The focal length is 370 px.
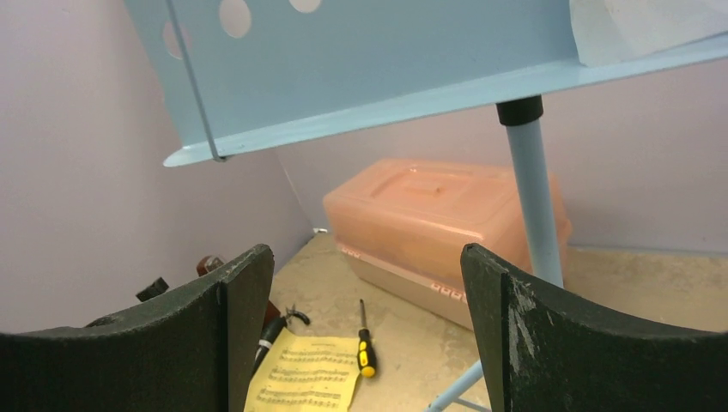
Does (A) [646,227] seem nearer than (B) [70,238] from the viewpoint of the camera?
Yes

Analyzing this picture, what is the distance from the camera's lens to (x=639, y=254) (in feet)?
2.058

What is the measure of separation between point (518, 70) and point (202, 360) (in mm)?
160

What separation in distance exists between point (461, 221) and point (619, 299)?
0.287 meters

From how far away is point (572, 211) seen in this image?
2.238ft

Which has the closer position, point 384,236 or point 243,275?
point 243,275

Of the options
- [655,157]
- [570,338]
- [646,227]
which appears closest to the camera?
[570,338]

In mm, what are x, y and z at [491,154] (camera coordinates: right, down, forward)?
(228, -109, 707)

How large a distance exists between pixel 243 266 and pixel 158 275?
814 millimetres

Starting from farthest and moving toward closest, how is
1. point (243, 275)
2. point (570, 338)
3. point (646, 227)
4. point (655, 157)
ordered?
point (646, 227) → point (655, 157) → point (243, 275) → point (570, 338)

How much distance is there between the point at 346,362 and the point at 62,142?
651mm

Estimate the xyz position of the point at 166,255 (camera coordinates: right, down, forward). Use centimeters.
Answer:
(-45.1, 9.5, 81.5)

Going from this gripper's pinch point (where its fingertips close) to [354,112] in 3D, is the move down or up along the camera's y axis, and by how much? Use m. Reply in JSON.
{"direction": "up", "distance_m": 0.065}

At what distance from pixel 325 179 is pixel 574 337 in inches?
37.57

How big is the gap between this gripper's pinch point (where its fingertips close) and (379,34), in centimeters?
10.1

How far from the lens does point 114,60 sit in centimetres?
73.7

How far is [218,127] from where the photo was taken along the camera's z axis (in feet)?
0.730

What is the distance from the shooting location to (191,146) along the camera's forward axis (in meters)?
0.235

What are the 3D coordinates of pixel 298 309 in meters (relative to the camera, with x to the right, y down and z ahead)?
(-0.161, 0.215, 0.827)

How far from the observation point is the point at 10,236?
0.618 m

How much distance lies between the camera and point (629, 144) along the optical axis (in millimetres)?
573

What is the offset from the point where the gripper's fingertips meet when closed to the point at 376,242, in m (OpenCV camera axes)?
(0.011, 0.038, 0.514)

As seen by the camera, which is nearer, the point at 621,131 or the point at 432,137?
the point at 621,131

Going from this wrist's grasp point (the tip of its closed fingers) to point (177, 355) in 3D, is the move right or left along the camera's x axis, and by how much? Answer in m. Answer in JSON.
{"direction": "left", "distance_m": 0.038}

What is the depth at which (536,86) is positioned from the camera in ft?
0.467

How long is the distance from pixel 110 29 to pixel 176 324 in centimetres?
89.6

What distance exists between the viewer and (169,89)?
22.4cm
